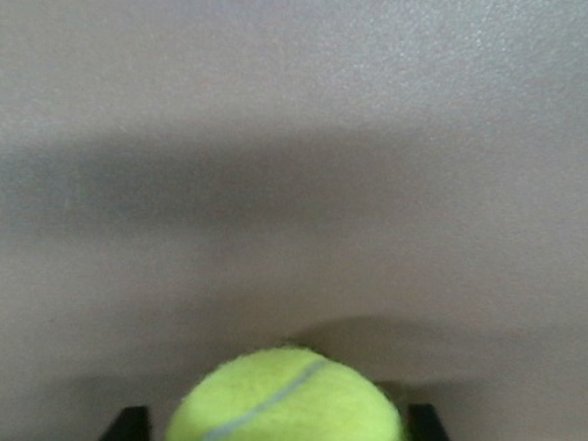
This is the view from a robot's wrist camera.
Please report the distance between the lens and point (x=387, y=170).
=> 5.8 inches.
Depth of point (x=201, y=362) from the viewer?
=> 6.5 inches.
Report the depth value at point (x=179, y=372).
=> 6.6 inches.
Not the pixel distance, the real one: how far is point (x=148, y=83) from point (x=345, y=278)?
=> 3.1 inches.
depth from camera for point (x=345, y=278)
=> 6.1 inches.
